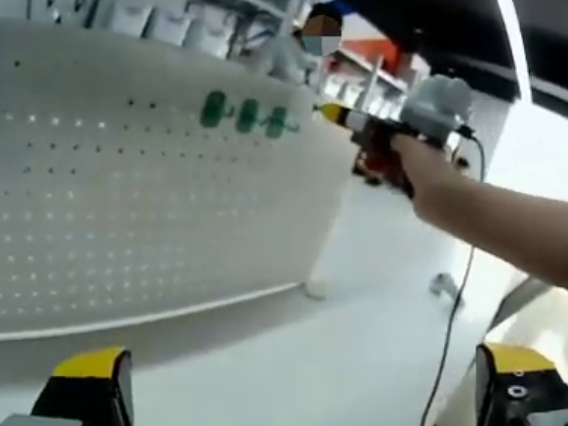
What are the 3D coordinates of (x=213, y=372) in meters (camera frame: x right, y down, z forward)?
(-0.097, 0.216, 0.391)

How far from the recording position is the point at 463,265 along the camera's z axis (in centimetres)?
110.1

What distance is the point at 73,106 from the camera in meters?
0.251

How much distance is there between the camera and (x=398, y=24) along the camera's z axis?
11.715ft

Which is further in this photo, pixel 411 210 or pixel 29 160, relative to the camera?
pixel 411 210

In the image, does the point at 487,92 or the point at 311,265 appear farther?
the point at 487,92

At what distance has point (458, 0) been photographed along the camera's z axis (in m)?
2.474

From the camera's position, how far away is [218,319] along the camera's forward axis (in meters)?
0.495

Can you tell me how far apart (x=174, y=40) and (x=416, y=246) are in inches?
78.15

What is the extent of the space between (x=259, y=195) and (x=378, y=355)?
13.65 inches

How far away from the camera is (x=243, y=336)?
1.571ft

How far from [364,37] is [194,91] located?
441.3cm

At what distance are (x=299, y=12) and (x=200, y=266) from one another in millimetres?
2737

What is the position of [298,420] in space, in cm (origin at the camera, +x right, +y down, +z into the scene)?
(1.5, 26.7, 35.1)

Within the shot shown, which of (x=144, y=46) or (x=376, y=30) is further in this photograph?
(x=376, y=30)

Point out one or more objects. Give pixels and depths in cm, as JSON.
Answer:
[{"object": "white bench", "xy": [234, 407], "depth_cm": 34.7}]

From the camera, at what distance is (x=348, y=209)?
1322mm

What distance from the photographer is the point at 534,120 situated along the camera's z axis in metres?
4.014
